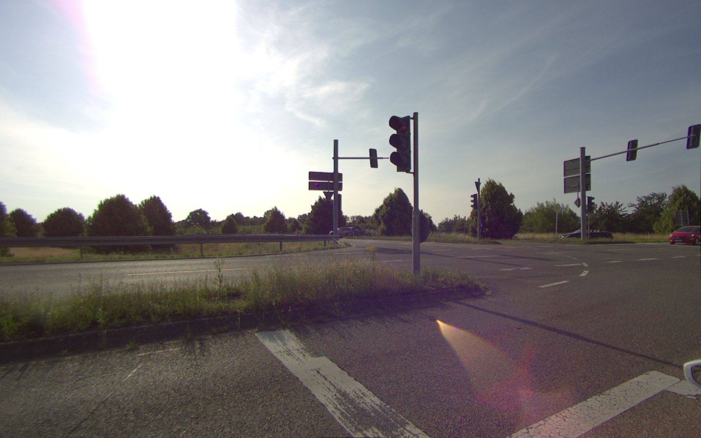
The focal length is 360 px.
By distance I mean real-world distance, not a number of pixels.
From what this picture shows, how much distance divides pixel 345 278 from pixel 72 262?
9.47m

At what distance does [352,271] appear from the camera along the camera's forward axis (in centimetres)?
676

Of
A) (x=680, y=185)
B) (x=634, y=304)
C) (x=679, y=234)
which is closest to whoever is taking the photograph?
(x=634, y=304)

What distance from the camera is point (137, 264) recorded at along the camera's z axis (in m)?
10.9

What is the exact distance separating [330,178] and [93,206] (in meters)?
27.0

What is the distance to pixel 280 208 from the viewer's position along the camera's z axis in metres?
76.9

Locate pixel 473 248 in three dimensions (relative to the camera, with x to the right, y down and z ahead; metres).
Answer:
(6.23, 1.35, 18.64)

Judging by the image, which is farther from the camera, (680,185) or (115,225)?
(680,185)

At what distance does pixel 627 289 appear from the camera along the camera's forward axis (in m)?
7.88

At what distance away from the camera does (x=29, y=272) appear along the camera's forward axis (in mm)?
9092

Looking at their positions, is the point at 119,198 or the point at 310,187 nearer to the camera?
the point at 310,187

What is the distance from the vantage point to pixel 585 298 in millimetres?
6921

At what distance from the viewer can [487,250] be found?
698 inches

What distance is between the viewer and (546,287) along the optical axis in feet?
26.1

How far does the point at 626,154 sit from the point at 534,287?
79.3ft

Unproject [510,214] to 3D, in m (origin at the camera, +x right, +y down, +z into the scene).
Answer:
(19.86, -0.87, 45.42)

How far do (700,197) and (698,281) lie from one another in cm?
5990

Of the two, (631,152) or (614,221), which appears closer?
(631,152)

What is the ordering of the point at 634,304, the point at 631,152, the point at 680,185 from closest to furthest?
the point at 634,304
the point at 631,152
the point at 680,185

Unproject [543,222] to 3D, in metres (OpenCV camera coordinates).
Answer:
(31.82, 0.08, 59.98)

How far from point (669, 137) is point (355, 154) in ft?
67.4

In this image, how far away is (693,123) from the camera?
22485 mm

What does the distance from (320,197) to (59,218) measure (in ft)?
166
